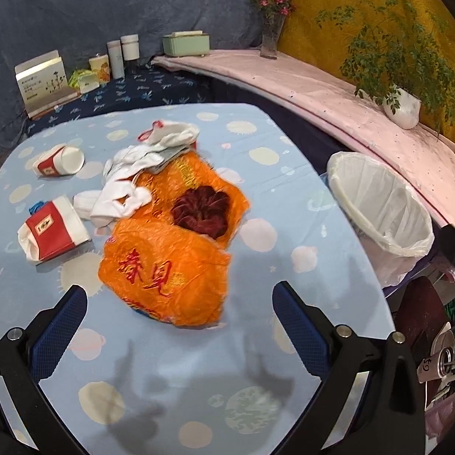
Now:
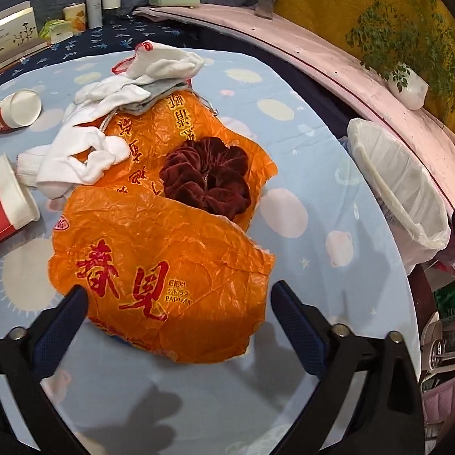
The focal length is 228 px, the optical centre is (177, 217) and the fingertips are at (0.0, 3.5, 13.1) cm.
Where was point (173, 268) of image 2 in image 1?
[176, 266]
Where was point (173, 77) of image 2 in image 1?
[178, 144]
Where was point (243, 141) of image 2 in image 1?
[229, 186]
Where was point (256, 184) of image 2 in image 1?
[235, 216]
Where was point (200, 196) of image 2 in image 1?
[194, 224]
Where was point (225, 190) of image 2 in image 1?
[210, 220]
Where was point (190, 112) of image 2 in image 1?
[192, 168]
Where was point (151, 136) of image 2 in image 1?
[166, 186]
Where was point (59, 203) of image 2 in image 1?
[104, 230]
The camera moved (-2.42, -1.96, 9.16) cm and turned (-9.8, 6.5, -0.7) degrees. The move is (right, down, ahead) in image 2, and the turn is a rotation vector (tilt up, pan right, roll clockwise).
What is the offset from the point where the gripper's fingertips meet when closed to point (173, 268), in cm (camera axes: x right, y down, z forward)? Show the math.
In image 1: (176, 266)
Lens distortion: small
Corrected for the turn = (176, 266) rotated by (9.8, -6.5, 0.7) degrees = (150, 226)
Parallax in y = 226 - 268 = -42 px
Pixels from centre = 226 - 217 = 9 px
Depth = (focal length * move down - pixels from centre * move ahead) / parallax = (228 * (-1.96) - 9 * 9.16) / (-42) = (-446.88 - 82.44) / (-42) = -529.32 / (-42) = 12.6 cm
Right of the camera = (x - centre x) * depth / focal length = (173 - 177) * 12.6 / 228 = -0.2 cm
Down from the camera = (y - centre y) * depth / focal length = (268 - 217) * 12.6 / 228 = 2.8 cm
Offset = (right, down, depth) - fingertips = (-0.2, 2.8, 12.6) - (0.0, 3.5, 13.1) = (-0.2, -0.7, -0.5) cm
Is that point where the fingertips would close? yes
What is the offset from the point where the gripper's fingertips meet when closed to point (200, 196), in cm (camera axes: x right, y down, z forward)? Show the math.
In image 1: (194, 224)
Lens distortion: small
Corrected for the turn = (194, 224) rotated by (9.8, -6.5, 0.7) degrees = (168, 185)
Parallax in x = 168 - 200 = -32 px
Pixels from centre = 168 - 177 = -9 px
Depth = (focal length * move right - pixels from centre * move ahead) / parallax = (228 * (-2.42) - (-9) * 9.16) / (-32) = (-551.76 - (-82.44)) / (-32) = -469.32 / (-32) = 14.7 cm
Right of the camera = (x - centre x) * depth / focal length = (200 - 177) * 14.7 / 228 = 1.5 cm
Down from the camera = (y - centre y) * depth / focal length = (196 - 217) * 14.7 / 228 = -1.4 cm
Offset = (right, down, depth) - fingertips = (1.5, -1.4, 14.7) - (0.0, 3.5, 13.1) = (1.5, -4.9, 1.6) cm
Is that point where the fingertips would close? no
